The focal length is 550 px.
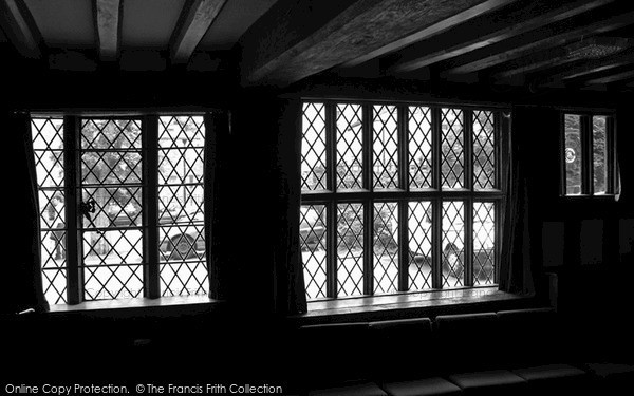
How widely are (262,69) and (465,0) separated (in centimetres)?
171

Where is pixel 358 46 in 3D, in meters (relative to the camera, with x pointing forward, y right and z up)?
(2.90, 0.22, 0.79)

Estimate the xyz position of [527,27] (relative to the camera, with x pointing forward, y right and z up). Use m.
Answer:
(3.23, 1.23, 1.00)

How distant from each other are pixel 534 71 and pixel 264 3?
2705 mm

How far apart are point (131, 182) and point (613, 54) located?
12.7ft

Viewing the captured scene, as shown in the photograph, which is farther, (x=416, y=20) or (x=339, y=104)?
(x=339, y=104)

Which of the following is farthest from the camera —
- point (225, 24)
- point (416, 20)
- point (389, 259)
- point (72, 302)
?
point (389, 259)

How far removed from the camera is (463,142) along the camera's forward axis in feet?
17.8

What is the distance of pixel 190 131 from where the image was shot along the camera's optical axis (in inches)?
185

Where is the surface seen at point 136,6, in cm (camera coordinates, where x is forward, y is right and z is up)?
(329, -107, 114)

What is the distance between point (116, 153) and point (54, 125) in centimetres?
53

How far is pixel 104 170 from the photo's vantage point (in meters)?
4.55

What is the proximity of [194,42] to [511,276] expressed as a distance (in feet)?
11.8

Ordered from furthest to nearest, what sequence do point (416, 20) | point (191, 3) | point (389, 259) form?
point (389, 259), point (191, 3), point (416, 20)

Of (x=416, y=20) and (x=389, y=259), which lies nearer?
(x=416, y=20)

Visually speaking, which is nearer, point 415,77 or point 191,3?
point 191,3

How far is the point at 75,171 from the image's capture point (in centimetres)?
444

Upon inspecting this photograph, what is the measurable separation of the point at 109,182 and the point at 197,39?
1651mm

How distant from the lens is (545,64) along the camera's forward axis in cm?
430

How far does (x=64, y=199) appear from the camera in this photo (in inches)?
176

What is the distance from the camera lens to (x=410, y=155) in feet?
17.4

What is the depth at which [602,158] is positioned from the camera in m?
5.79

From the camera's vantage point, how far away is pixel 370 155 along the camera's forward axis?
16.9 feet
